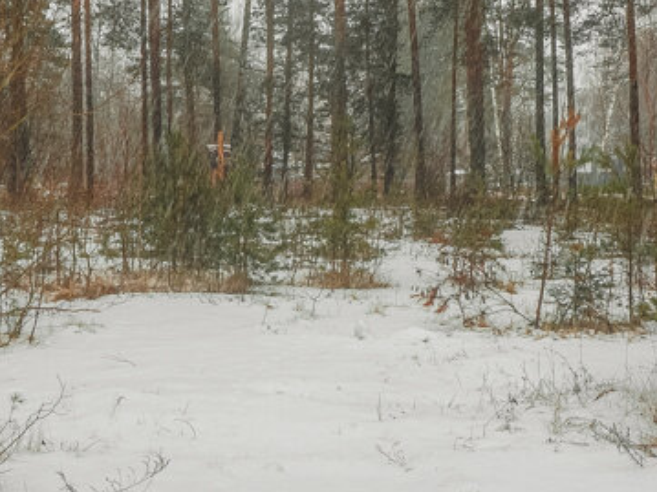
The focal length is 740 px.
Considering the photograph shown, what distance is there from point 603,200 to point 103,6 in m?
16.4

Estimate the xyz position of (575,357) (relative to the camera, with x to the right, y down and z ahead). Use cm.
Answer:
(214, 94, 687)

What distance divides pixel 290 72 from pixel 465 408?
17.5 m

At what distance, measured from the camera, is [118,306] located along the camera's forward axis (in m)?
8.64

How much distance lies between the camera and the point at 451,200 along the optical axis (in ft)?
47.5

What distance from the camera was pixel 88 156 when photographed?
17300 mm

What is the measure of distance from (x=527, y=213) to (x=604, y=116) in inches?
1084

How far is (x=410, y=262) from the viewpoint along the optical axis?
12.1 metres

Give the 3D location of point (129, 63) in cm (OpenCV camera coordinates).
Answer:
(-766, -705, 2682)

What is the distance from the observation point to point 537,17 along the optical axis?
59.6 feet

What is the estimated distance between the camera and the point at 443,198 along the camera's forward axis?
58.2 ft

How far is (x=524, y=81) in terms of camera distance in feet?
114

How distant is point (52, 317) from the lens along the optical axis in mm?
8119

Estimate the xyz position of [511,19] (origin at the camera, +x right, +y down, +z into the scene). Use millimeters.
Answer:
(4531, -5853, 18630)

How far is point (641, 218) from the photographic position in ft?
26.3
